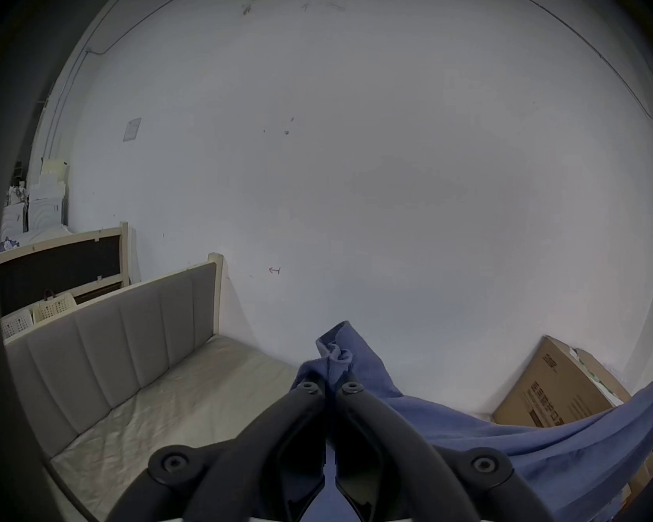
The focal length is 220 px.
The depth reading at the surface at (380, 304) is 79.0 cm.
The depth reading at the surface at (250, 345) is 96.2 cm.
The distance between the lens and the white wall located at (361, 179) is 73.0 cm.
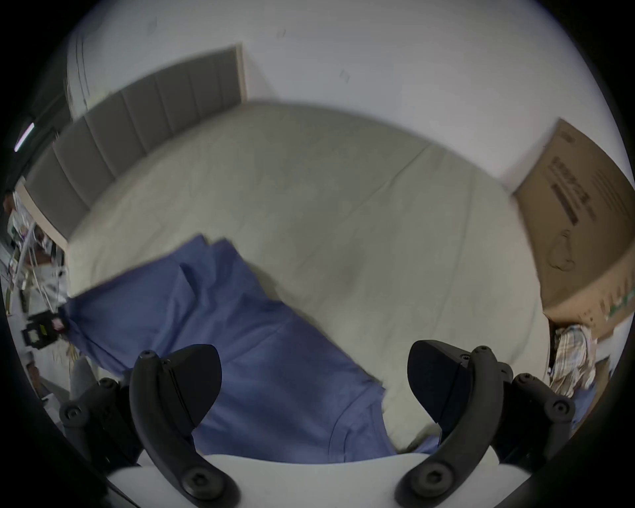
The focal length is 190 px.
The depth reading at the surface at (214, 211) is 29.7 cm.
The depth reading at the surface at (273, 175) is 35.3 cm.
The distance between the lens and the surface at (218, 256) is 25.1 cm.
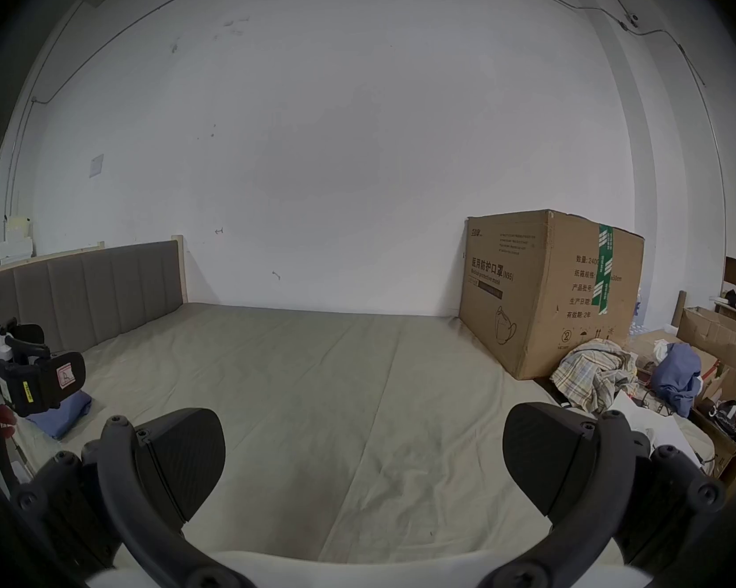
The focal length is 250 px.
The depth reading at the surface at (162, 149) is 100.6 cm.
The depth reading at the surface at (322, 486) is 32.1 cm.
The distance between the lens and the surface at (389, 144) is 101.8 cm.
